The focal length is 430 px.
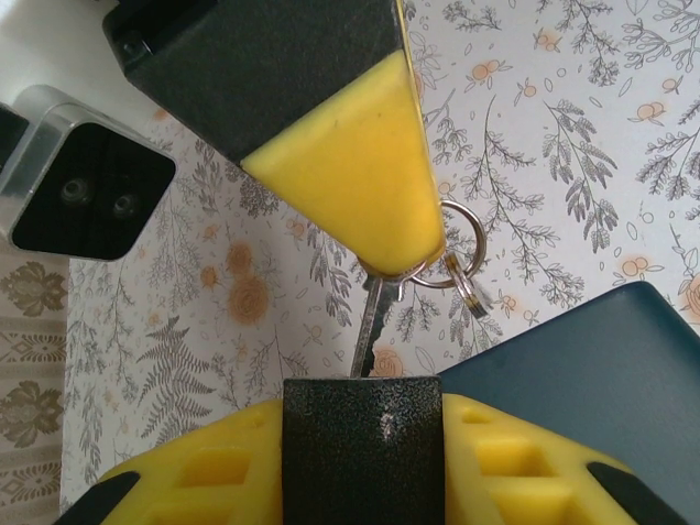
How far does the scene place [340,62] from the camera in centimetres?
7.4

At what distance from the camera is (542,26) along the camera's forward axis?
307mm

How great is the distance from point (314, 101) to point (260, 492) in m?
0.064

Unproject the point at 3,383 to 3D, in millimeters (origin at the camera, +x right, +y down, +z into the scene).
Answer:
(-365, 128, 451)

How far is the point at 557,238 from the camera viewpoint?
0.273 m

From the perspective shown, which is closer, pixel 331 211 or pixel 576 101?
pixel 331 211

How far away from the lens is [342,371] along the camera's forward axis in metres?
0.325

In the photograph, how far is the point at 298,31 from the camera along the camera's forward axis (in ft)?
0.248

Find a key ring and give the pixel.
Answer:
(459, 254)

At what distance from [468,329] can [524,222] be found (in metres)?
0.081

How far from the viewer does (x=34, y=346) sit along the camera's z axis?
0.488m

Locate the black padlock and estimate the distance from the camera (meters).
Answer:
(361, 433), 0.081 meters

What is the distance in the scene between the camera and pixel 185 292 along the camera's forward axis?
421mm

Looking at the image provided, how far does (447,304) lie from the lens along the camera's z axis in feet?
0.978

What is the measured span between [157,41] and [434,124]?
0.267 meters

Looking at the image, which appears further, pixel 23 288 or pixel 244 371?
pixel 23 288

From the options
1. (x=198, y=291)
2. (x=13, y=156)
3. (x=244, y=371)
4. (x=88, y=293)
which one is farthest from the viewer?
(x=88, y=293)

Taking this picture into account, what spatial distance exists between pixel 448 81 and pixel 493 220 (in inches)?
4.76

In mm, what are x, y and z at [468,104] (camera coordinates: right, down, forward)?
(89, -120, 322)
